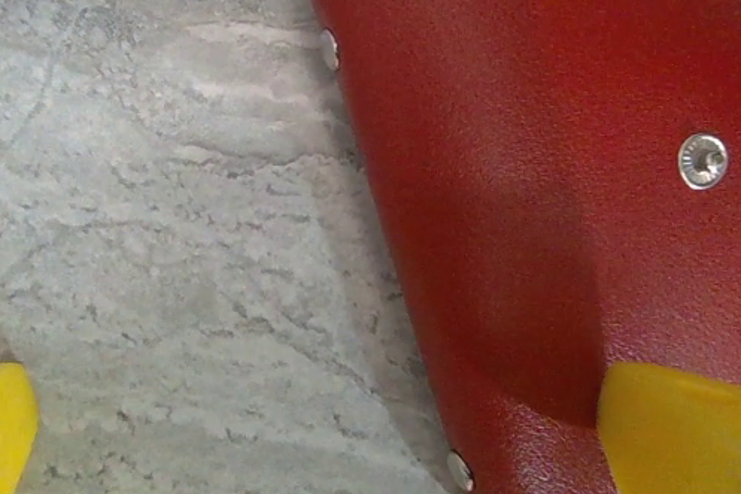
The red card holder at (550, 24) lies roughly 68 mm from the fingertips.
